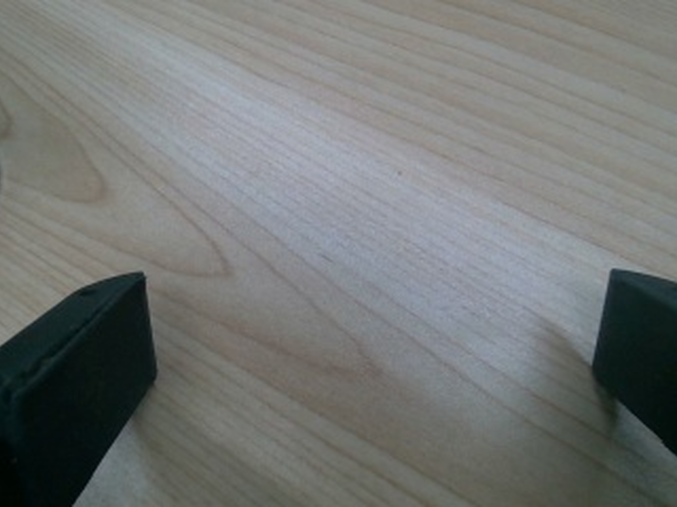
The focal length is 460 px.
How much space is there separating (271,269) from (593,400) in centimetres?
7.4

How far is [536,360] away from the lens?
9.8 cm

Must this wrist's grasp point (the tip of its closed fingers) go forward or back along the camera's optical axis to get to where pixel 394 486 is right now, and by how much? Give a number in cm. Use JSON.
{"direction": "back", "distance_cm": 2.6}

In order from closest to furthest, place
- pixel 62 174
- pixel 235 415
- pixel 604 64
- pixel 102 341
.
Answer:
pixel 102 341, pixel 235 415, pixel 62 174, pixel 604 64

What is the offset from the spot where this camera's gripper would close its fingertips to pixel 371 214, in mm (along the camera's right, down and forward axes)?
(1, -16, 1)

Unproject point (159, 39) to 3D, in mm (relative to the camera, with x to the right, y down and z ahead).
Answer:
(-55, -66, 140)

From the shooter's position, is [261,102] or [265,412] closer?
[265,412]

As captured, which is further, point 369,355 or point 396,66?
point 396,66

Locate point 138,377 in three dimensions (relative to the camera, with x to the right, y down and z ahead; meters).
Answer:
(-0.035, 0.022, 0.079)

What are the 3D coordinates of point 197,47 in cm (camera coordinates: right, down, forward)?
(-4.3, -6.3, 13.8)

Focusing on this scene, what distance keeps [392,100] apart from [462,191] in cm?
3.5

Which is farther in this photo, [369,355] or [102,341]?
[369,355]

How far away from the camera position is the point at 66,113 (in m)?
0.126

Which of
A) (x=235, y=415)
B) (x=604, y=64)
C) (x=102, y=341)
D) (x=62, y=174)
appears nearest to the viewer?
(x=102, y=341)

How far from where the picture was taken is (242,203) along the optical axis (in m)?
0.114

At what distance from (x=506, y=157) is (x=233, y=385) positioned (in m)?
0.089

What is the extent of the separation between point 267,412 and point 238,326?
20mm

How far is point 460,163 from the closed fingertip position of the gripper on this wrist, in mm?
40

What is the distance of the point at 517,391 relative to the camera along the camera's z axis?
0.095m

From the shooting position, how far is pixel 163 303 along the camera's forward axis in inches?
4.02

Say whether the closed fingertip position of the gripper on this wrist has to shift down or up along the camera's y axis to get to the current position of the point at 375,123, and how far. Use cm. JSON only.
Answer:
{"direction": "up", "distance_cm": 4.2}

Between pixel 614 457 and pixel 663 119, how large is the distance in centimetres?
9.4

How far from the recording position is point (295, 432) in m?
0.091

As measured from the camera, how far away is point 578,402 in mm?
95

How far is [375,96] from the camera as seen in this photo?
0.429 feet

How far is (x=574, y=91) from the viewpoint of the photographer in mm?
133
